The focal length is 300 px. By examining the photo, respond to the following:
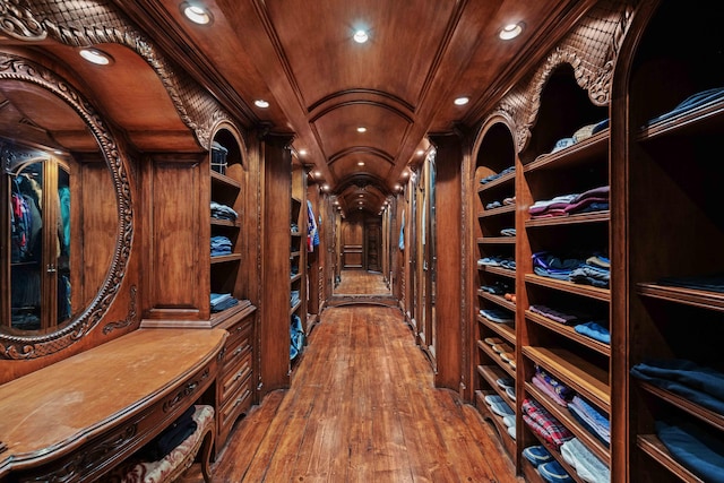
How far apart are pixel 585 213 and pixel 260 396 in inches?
109

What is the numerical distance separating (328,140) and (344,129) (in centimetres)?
31

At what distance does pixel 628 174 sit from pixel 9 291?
2.37 metres

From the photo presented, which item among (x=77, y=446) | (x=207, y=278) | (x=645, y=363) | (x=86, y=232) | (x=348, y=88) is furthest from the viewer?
(x=348, y=88)

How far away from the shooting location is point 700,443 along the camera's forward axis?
3.04 feet

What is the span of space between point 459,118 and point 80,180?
2630mm

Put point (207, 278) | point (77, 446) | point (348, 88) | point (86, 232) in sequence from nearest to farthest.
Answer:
point (77, 446), point (86, 232), point (207, 278), point (348, 88)

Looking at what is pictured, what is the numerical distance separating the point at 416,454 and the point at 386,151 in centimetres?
373

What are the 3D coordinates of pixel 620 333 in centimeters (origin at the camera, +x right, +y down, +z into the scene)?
(94, 33, 110)

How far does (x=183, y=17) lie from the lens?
143 centimetres

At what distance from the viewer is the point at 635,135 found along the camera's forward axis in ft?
3.50

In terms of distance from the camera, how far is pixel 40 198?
1.32 m

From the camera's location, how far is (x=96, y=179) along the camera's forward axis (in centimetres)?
161

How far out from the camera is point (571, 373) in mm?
1459

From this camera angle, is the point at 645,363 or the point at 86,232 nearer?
the point at 645,363

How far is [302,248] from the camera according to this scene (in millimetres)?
3904

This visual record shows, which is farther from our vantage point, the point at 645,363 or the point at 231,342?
the point at 231,342

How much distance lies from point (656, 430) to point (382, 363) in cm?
273

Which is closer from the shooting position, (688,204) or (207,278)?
(688,204)

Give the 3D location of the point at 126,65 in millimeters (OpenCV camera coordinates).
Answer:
(-1110, -831, 1422)

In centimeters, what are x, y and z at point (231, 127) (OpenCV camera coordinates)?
(-101, -88, 233)

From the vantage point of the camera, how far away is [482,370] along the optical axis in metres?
2.51

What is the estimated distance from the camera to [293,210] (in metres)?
4.09
